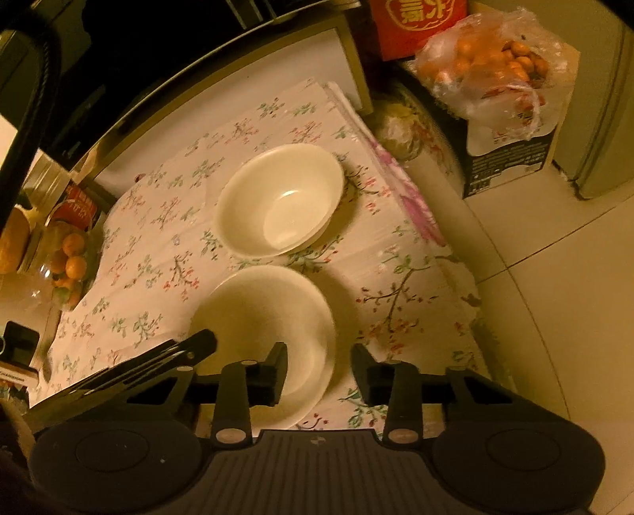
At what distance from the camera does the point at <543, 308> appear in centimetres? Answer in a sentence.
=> It's 39.9 cm away.
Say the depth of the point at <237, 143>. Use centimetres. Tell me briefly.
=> About 32.6 cm from the camera.
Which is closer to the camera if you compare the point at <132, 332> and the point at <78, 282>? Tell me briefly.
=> The point at <132, 332>, by the look of it.
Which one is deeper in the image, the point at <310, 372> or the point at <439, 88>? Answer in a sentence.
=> The point at <439, 88>, it's more distant.
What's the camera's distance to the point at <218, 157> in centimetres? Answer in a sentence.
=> I'd say 32.8 cm.
